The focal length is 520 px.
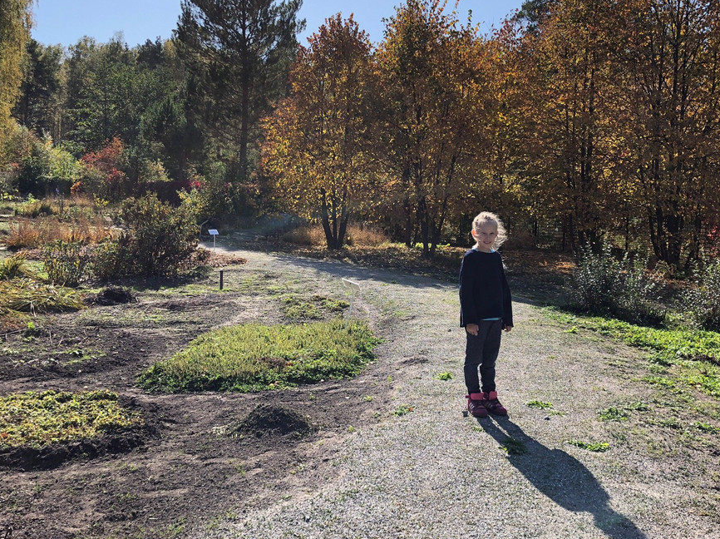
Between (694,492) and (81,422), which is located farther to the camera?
(81,422)

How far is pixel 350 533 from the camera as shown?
273 centimetres

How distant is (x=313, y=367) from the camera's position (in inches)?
215

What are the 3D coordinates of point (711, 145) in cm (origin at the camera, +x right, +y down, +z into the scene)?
(806, -284, 1184)

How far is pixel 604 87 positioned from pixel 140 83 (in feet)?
117

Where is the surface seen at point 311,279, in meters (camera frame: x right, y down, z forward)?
(-1.04, 0.19, 11.22)

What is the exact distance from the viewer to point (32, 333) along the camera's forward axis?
6.03 meters

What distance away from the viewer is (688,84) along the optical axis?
42.2ft

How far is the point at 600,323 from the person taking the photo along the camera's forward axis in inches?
299

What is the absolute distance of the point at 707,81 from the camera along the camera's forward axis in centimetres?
1268

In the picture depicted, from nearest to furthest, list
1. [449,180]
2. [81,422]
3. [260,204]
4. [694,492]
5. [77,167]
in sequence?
[694,492], [81,422], [449,180], [260,204], [77,167]

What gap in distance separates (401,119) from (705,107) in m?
7.82

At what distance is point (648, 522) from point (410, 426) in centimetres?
166

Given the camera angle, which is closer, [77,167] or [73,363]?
[73,363]

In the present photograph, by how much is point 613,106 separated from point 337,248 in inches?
363

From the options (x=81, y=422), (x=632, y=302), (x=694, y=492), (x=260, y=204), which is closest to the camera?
(x=694, y=492)

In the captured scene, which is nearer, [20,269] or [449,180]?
[20,269]

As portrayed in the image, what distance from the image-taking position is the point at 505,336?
6597mm

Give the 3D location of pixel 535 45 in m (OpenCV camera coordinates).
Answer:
(5.40, -6.92, 15.79)

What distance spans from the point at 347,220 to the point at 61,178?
1594 cm

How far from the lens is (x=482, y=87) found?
14.4 metres

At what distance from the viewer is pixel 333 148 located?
658 inches

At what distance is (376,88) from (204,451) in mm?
14044
